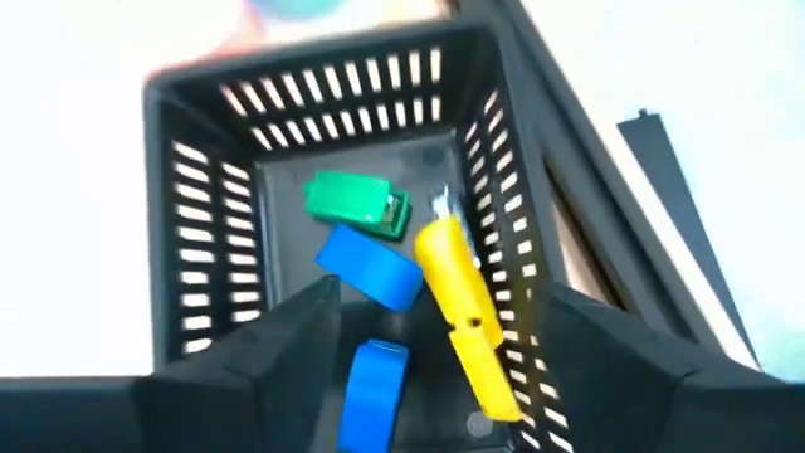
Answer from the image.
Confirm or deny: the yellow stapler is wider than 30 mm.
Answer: No
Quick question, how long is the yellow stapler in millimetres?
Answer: 74
